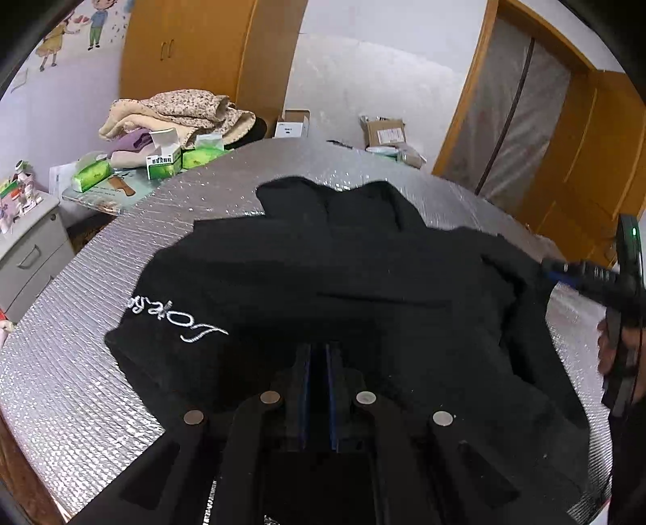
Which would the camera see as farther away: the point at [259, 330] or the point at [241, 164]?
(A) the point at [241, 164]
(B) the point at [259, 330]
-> A
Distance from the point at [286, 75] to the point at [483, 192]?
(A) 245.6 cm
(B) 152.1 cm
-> B
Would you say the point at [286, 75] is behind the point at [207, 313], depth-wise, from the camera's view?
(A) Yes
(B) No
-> A
